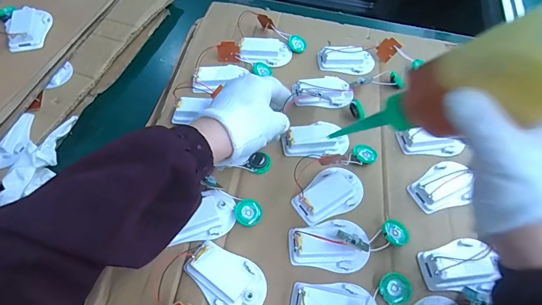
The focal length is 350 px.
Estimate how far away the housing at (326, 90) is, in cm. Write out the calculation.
Edges: (292, 90), (354, 94)
Physical size ~ 8.3 cm
Size in pixels = sqrt((354 - 292)**2 + (94 - 90)**2) = 62 px
Depth = focal length * physical size / size in pixels = 350 * 8.3 / 62 = 46.9 cm
